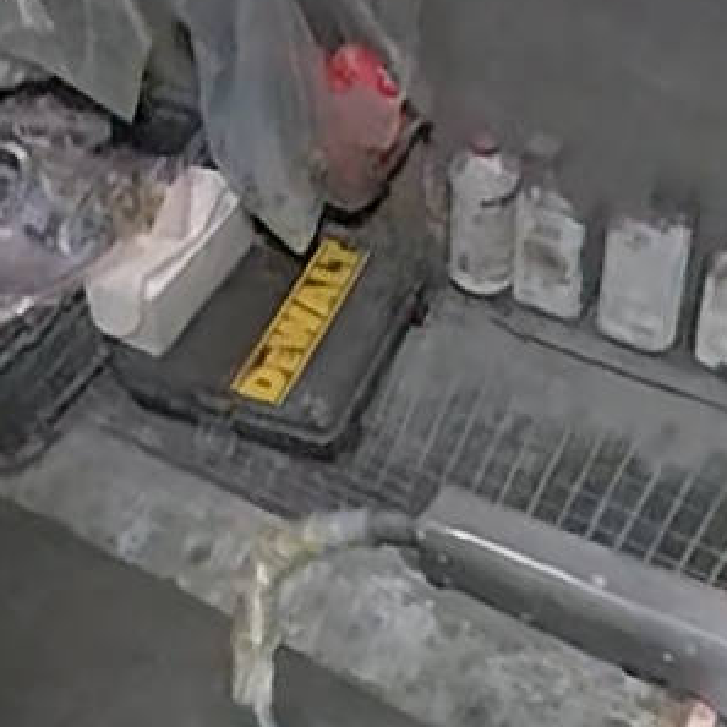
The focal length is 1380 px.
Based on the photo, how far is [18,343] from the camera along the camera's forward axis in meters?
1.40

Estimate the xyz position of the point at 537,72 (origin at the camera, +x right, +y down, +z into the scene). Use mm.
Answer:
(176, -294, 1373)

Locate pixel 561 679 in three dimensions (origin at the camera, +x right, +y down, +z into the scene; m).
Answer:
(0.190, 0.300, 1.345)

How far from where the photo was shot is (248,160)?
4.774 feet

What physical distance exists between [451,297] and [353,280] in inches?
5.08

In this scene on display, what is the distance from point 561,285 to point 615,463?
0.20 m

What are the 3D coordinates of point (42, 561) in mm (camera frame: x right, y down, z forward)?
(-323, 199, 1421)

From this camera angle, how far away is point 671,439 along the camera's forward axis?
5.080 feet

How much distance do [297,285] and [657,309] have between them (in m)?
0.39

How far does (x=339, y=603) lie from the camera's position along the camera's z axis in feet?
4.59

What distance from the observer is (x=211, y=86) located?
1.46 metres

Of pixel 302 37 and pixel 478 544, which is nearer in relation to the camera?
pixel 478 544

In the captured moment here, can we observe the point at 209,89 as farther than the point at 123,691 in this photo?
Yes

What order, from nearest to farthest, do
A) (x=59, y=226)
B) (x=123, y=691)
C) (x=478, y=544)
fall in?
(x=478, y=544), (x=123, y=691), (x=59, y=226)

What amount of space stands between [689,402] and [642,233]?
22.3 cm

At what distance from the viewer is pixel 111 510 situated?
4.783 feet

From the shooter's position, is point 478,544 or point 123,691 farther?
point 123,691

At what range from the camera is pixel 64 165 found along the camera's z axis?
57.69 inches

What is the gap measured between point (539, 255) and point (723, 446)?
0.29 metres

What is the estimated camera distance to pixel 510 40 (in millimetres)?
1353

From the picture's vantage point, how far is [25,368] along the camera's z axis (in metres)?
1.42

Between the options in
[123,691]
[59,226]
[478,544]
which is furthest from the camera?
[59,226]

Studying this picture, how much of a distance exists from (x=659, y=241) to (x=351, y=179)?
33.1 centimetres
